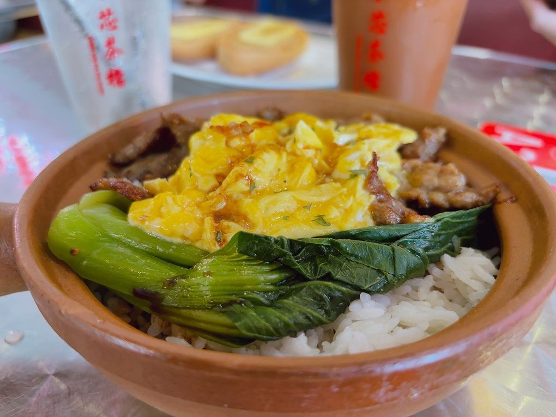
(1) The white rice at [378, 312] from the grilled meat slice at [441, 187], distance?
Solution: The distance separating the white rice at [378, 312] and the grilled meat slice at [441, 187] is roughly 71 millimeters.
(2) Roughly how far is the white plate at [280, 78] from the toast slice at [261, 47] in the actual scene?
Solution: The segment joining the white plate at [280, 78] and the toast slice at [261, 47] has a length of 27 millimeters.
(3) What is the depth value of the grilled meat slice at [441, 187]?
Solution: The estimated depth of the grilled meat slice at [441, 187] from the camera is 285 millimeters.
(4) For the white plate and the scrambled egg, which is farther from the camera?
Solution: Of the white plate and the scrambled egg, the more remote from the camera is the white plate.
